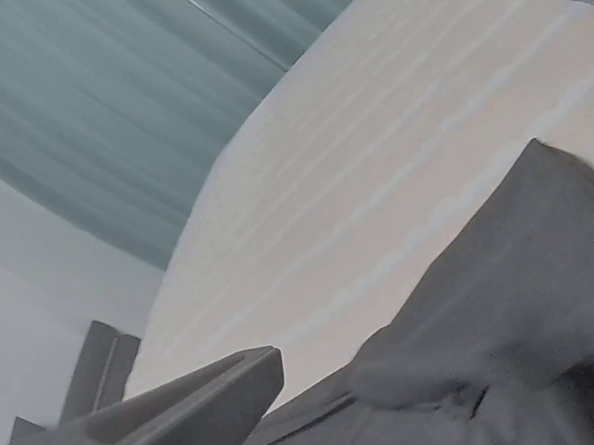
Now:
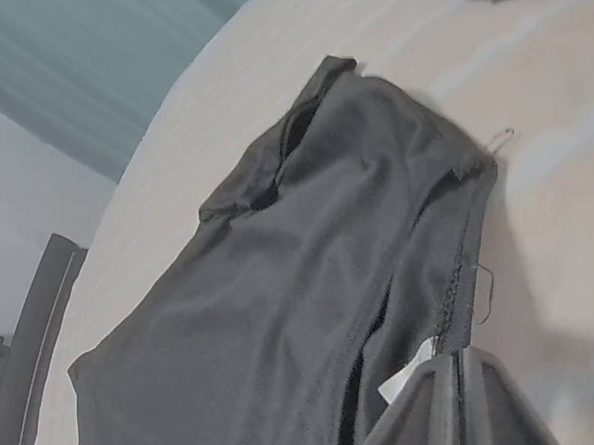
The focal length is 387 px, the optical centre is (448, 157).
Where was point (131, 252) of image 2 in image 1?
[210, 353]
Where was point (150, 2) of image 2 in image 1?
[184, 81]
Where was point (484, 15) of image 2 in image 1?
out of view
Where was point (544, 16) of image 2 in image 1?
out of view
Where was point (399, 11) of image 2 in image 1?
[555, 57]
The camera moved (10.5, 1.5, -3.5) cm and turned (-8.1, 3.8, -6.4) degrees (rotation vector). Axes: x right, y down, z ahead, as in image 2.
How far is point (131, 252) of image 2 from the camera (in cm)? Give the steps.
Same point in image 1: (210, 353)
Lens distortion: too large to triangulate
Depth by eye ≈ 44.2 cm
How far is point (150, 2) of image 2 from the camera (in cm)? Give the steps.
Same point in image 1: (184, 81)
Lens distortion: too large to triangulate
Depth by eye ≈ 126.5 cm
